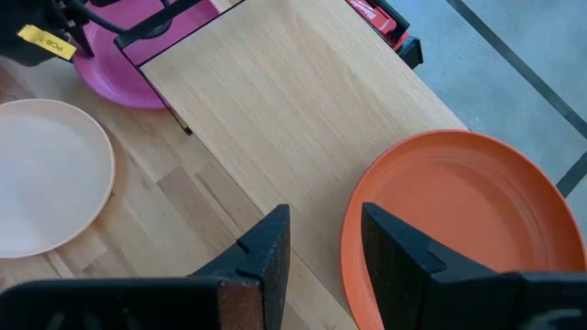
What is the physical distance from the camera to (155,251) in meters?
0.359

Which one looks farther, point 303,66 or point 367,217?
point 303,66

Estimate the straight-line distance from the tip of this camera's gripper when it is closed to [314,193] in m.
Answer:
0.141

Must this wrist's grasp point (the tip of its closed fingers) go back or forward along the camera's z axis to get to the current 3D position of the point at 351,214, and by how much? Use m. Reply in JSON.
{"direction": "forward", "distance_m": 0.111}

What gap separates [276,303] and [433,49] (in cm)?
172.1

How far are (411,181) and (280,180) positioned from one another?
0.352 ft

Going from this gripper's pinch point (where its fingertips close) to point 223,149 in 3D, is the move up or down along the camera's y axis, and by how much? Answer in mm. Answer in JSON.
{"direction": "up", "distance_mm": 32}

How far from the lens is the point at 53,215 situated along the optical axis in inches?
13.84

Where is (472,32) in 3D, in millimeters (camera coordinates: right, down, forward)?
(929, -714, 1578)

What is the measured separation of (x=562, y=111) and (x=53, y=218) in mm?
2073

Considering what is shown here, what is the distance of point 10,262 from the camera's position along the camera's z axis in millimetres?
337

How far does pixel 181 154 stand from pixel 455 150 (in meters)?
0.318

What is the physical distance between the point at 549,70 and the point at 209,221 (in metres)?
1.987

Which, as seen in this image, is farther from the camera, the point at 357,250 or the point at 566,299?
the point at 357,250

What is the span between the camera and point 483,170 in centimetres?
24.7

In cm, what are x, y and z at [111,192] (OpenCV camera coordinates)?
(-23.4, 3.4, 36.8)

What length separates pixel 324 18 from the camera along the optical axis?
289mm

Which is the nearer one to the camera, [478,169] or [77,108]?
[478,169]

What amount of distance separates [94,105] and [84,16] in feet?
0.378

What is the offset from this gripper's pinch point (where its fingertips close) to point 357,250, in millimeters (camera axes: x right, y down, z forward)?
(33, 45, 113)

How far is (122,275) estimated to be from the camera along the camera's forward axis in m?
0.349

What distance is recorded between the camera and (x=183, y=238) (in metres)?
0.367

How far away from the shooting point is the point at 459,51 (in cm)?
153.7

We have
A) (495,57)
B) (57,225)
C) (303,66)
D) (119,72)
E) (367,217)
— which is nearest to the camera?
(367,217)

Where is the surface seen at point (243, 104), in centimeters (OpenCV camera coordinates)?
(-4.9, -5.4, 25.9)

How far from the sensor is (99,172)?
14.49 inches

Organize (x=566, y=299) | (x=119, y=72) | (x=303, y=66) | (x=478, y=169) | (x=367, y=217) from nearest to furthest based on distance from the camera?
(x=566, y=299) < (x=367, y=217) < (x=478, y=169) < (x=303, y=66) < (x=119, y=72)
